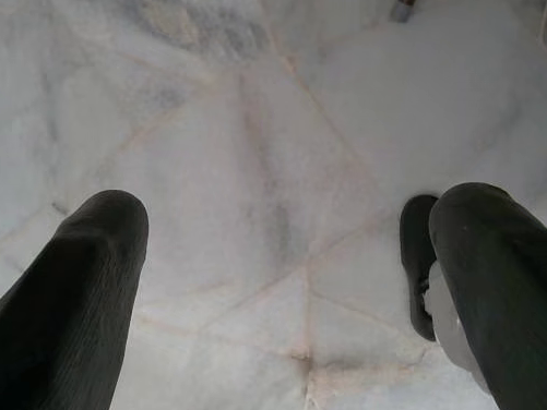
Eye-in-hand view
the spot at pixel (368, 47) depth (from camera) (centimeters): 61.5
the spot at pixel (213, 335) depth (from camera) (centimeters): 65.0
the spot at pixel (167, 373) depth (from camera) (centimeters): 65.9
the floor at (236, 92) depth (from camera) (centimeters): 64.3
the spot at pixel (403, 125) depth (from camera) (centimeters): 60.9
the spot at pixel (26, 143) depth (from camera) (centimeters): 69.6
